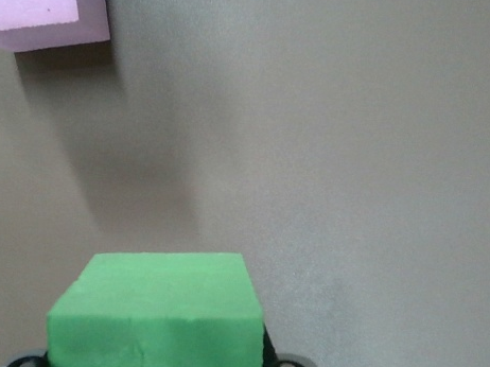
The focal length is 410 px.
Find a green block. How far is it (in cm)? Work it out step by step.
Position in the image: (154, 336)
Endpoints: (49, 345), (262, 345)
Size in pixels = 262 - 49 = 213 px
Physical size ~ 5.7 cm
Depth = focal length * physical size / size in pixels = 410 * 5.7 / 213 = 11.0 cm
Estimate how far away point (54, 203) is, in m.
0.26
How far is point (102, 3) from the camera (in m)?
0.23
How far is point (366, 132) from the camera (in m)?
0.24
